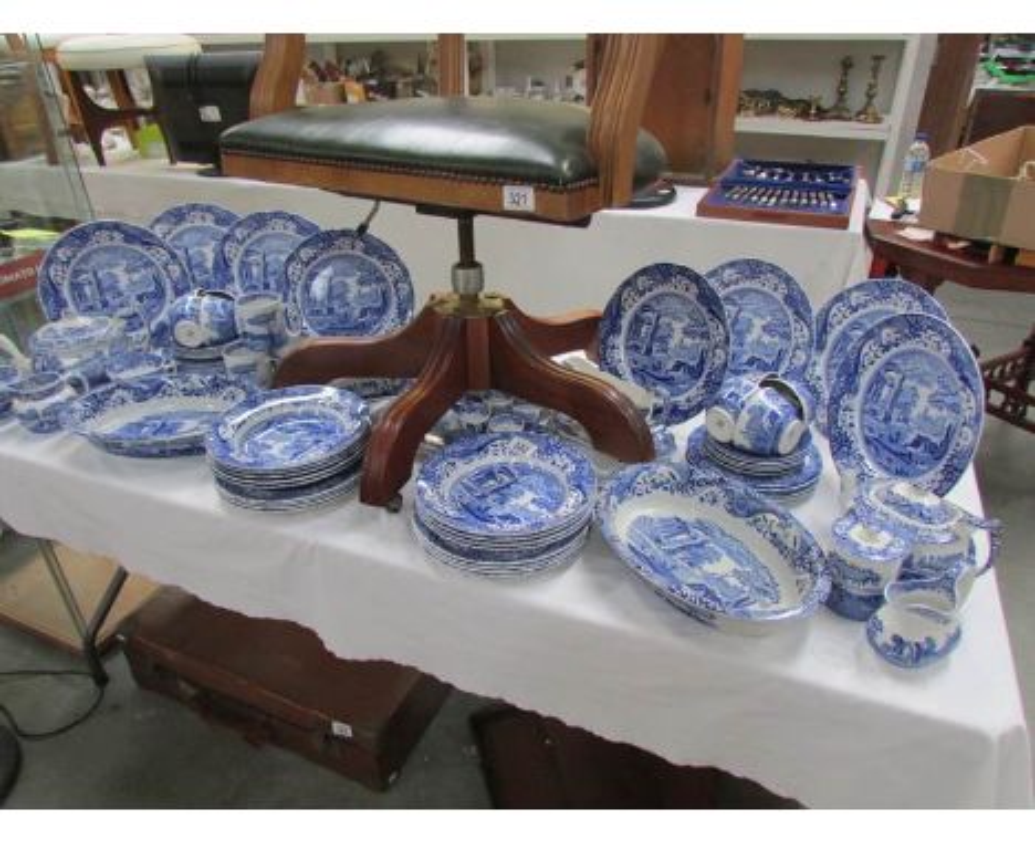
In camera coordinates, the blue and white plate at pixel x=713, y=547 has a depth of 116.8 cm.
